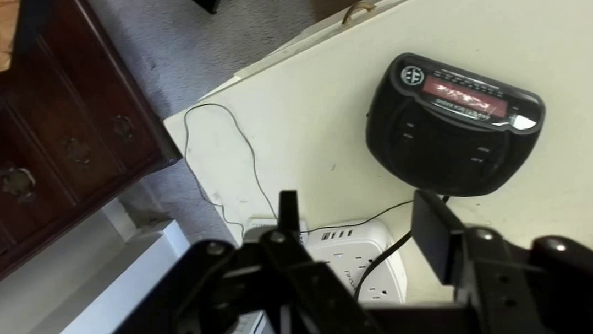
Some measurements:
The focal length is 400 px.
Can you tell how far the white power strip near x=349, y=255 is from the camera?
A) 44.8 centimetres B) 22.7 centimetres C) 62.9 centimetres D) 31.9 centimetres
A
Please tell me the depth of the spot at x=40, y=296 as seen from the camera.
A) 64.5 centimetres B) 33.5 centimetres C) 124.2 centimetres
C
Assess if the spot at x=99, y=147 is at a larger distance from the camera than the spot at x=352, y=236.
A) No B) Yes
B
